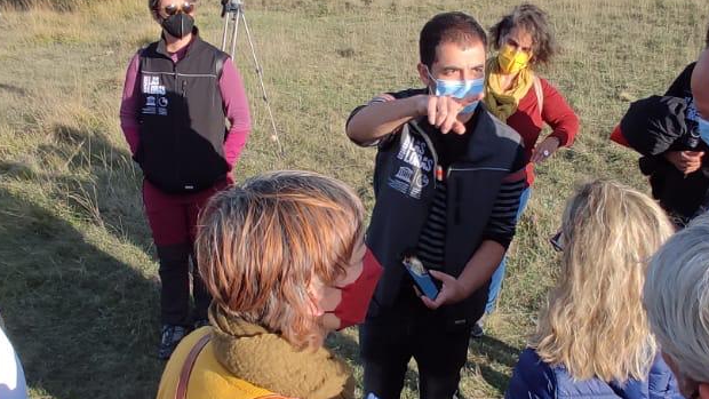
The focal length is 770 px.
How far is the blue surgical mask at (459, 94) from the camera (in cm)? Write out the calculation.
Endpoints: (432, 88), (484, 87)
Real span: about 18.5 cm
Apparent span = sqrt((484 - 432)^2 + (88 - 87)^2) = 52 px
Distance from the camera = focal length * real span / apparent span = 770 * 18.5 / 52 = 273.9 cm
